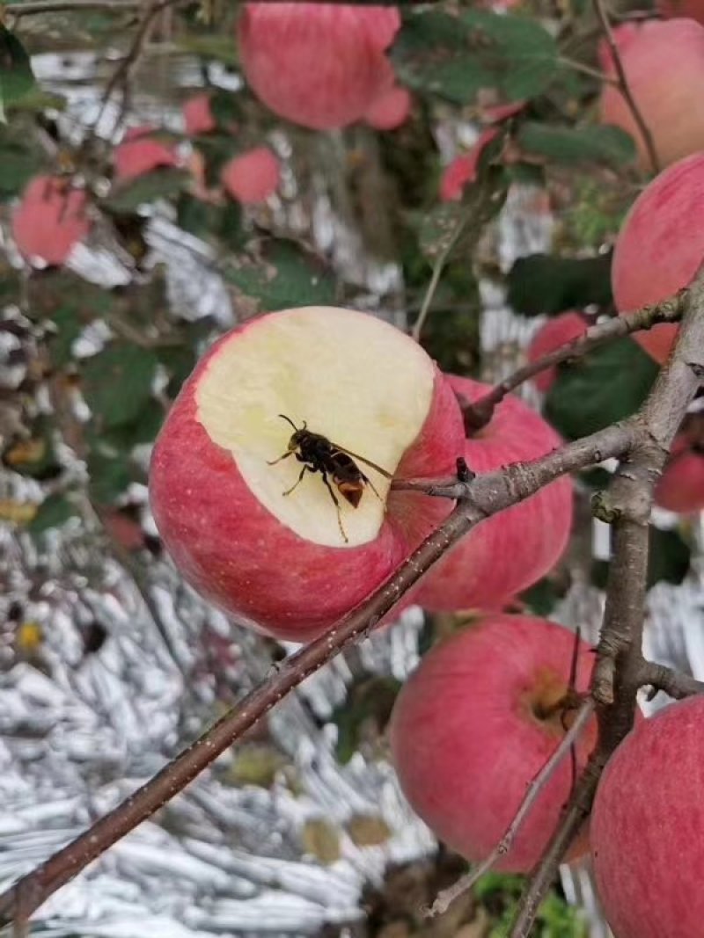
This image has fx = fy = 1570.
In this image, is the green leaf at [475, 55] narrower than 1.5 cm? Reply YES or NO.
NO
How far should the jaws open to grab the apple at [253, 478]?
8.4 cm
Of the apple at [253, 478] and the green leaf at [475, 55], which is a longer way from the camera?
the green leaf
I'd like the distance from the camera to the brown branch at [575, 351].
42.2 cm
Checking: how far is the thin twig at [519, 813] from my camera right now?
38.4 cm
